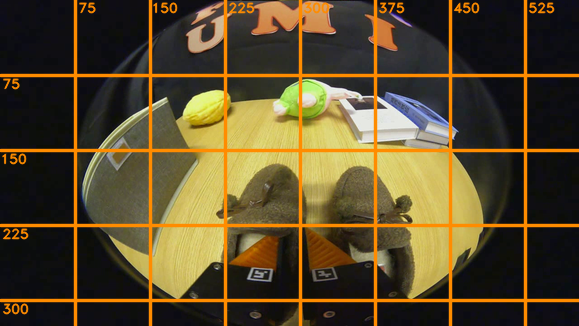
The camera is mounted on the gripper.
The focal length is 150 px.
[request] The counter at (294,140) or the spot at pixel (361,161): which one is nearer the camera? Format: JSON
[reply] {"estimate": "spot at pixel (361,161)"}
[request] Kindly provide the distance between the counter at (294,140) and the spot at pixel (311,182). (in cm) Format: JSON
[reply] {"estimate_cm": 13.5}
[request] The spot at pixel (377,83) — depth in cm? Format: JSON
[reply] {"estimate_cm": 48.7}
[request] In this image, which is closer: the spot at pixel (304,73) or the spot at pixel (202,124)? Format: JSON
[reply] {"estimate": "spot at pixel (202,124)"}
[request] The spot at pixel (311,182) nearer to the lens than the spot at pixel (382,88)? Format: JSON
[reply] {"estimate": true}
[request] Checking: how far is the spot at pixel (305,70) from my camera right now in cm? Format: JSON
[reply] {"estimate_cm": 49.8}
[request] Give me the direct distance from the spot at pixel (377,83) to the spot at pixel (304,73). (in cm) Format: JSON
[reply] {"estimate_cm": 34.1}
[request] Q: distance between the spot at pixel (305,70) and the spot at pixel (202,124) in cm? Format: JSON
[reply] {"estimate_cm": 47.9}
